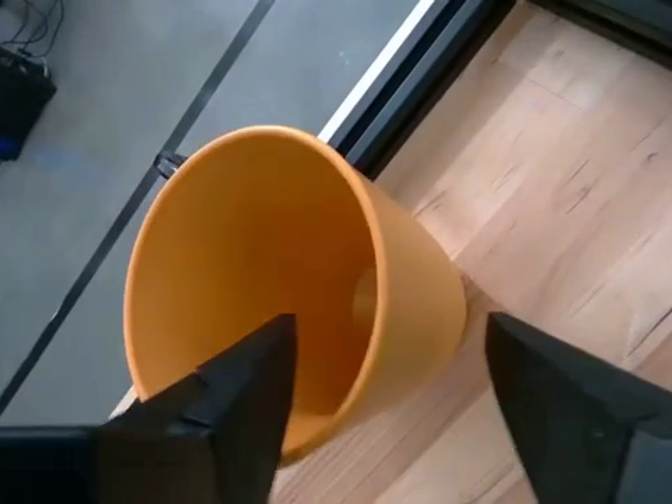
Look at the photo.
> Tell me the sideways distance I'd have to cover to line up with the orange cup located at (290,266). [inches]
About 1.3 in to the left, I think.
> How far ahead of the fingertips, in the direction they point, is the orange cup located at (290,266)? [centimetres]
Roughly 5.2 cm.
